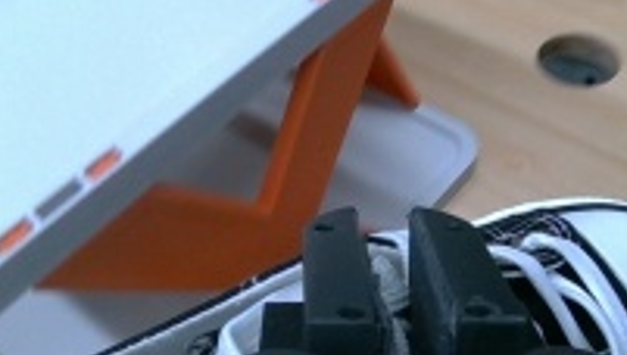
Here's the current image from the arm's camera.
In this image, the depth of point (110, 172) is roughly 163mm.
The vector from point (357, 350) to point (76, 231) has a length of 107mm.
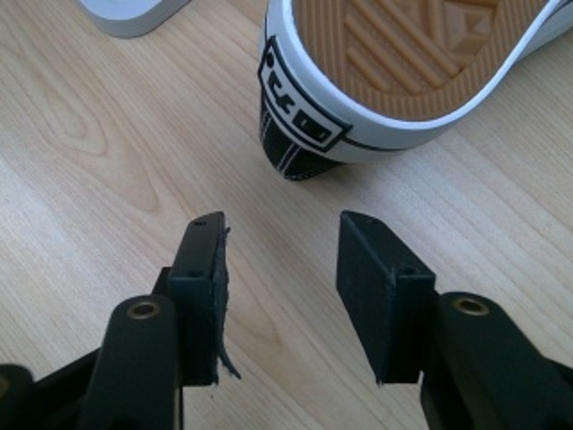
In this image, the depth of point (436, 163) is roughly 188mm.
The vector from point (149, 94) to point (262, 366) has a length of 134mm.
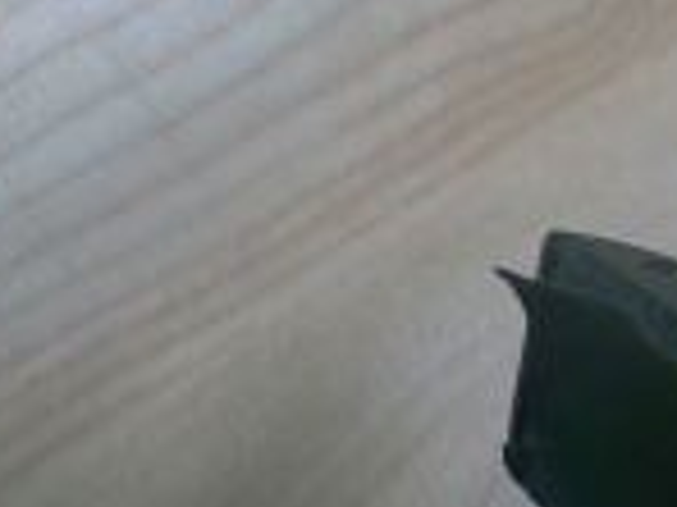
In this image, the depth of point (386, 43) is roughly 145mm.
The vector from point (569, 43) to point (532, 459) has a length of 66mm.
